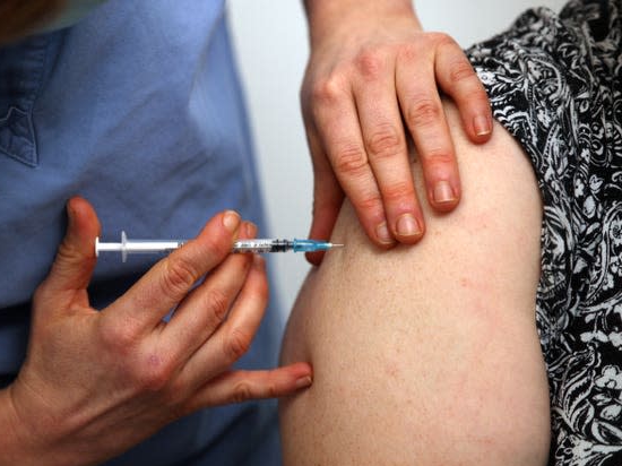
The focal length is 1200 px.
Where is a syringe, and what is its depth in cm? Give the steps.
Position in the image: (239, 246)
Opposite edges: (94, 246), (340, 246)
Apparent size = 340 − 94 = 246 px
Actual size ≈ 13.4 cm
Depth = focal length × actual size / apparent size = 1200 × 13.4 / 246 = 65.4 cm
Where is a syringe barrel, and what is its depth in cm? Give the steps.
Position in the image: (261, 246)
Opposite edges: (233, 247), (292, 244)
Apparent size = √((292 − 233)² + (247 − 244)²) = 59 px
Actual size ≈ 3.2 cm
Depth = focal length × actual size / apparent size = 1200 × 3.2 / 59 = 65.1 cm
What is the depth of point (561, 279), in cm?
58.6
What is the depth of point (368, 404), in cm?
58.3
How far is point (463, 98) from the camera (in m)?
0.60
